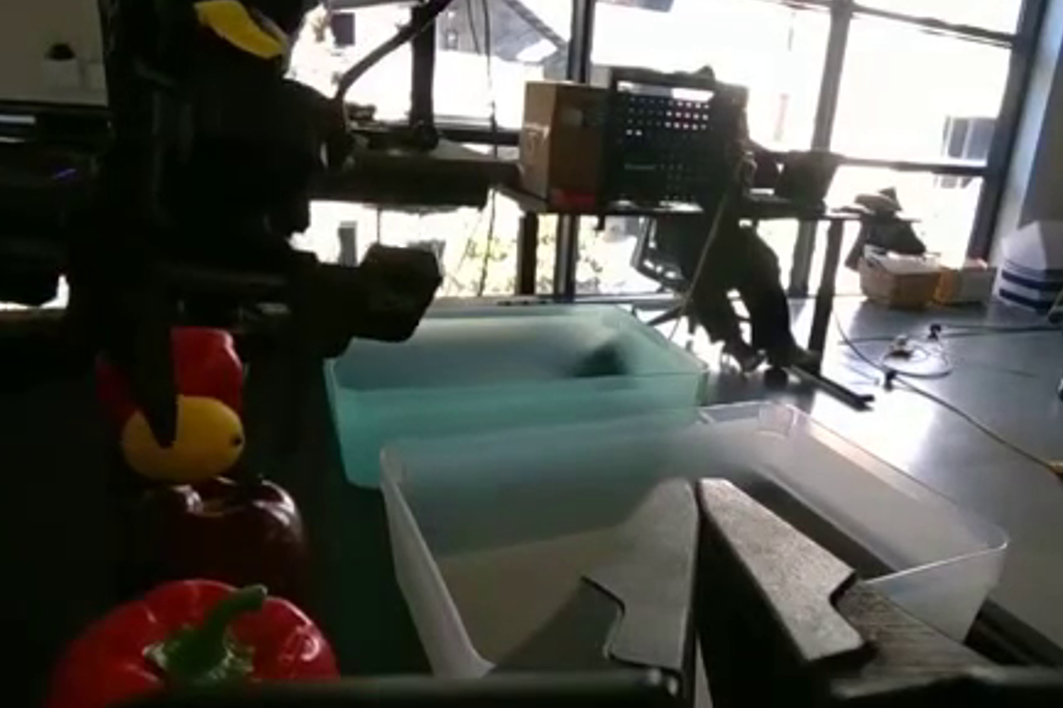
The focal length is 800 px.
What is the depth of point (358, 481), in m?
0.477
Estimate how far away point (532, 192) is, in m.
2.715
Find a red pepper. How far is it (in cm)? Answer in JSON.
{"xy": [204, 633], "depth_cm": 22.8}
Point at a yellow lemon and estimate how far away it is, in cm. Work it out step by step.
Location: (199, 459)
Endpoints: (121, 439), (243, 439)
Apparent span = 243 - 121 = 122 px
Physical span ≈ 6.7 cm
Distance from the camera = focal length · physical span / apparent span = 800 · 6.7 / 122 = 43.9 cm
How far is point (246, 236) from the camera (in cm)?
33.5
